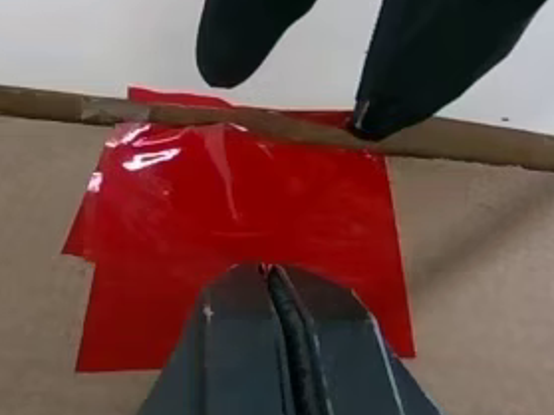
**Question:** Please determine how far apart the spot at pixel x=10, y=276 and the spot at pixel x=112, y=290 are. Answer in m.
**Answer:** 0.014

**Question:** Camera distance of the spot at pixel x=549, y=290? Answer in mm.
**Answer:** 115

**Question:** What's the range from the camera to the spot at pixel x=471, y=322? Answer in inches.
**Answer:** 4.3

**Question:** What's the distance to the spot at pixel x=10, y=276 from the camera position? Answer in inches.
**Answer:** 4.2

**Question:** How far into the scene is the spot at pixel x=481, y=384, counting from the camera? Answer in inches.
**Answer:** 4.1

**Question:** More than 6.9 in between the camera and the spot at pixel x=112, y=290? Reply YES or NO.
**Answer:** NO.

